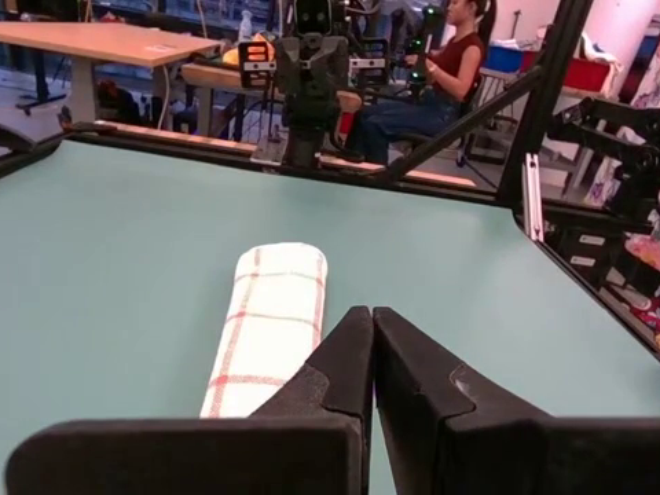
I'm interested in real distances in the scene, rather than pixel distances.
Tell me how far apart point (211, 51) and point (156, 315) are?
207.7 centimetres

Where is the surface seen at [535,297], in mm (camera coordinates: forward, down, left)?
(502, 57, -232)

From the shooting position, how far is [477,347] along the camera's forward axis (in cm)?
39.9

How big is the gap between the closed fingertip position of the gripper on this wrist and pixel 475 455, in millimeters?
62

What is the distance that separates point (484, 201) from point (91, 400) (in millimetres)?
681

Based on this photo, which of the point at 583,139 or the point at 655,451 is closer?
the point at 655,451

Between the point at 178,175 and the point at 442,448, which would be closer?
the point at 442,448

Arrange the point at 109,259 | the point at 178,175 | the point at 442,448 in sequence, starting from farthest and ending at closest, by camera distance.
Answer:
the point at 178,175 → the point at 109,259 → the point at 442,448

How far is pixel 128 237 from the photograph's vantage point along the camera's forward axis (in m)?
0.47

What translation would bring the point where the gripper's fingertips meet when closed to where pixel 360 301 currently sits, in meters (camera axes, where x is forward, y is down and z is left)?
(0.328, 0.033, -0.020)

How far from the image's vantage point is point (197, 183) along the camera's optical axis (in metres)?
0.64

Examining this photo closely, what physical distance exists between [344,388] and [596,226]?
34.82 inches

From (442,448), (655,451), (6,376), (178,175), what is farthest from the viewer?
(178,175)

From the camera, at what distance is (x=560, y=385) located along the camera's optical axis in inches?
14.71

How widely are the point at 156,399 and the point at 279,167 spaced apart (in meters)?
0.50

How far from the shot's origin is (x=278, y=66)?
540 millimetres

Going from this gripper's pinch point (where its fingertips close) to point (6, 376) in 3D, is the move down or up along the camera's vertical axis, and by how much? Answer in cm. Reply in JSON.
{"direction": "down", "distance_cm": 6.4}

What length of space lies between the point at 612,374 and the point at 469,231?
29.4 cm

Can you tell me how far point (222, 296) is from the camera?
1.332ft

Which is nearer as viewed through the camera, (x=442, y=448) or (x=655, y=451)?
(x=655, y=451)

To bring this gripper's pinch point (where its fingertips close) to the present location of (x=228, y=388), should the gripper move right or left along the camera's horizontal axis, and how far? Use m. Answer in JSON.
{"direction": "left", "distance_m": 0.077}

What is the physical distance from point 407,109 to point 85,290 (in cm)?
238.7

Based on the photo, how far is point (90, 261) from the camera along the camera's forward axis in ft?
1.38

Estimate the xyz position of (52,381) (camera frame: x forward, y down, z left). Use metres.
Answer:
(0.288, 0.088, 0.182)

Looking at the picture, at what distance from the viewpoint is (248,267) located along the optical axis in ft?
1.37

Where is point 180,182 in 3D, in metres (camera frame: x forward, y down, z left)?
(0.637, -0.094, 0.214)

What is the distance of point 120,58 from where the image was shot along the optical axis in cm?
159.8
